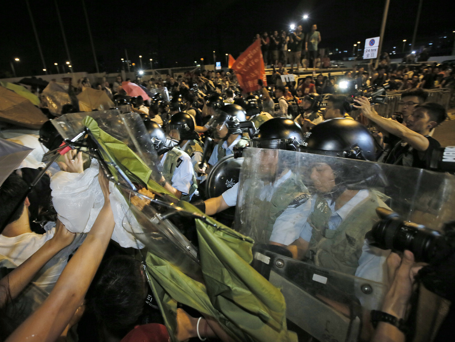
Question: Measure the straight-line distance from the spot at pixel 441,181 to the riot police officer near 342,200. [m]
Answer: ~0.36 meters

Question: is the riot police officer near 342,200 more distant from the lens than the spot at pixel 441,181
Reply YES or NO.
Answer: YES

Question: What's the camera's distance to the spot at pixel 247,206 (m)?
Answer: ~1.49 meters

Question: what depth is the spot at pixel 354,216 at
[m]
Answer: ~1.20 meters

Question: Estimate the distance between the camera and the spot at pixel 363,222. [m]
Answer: ~1.18 meters

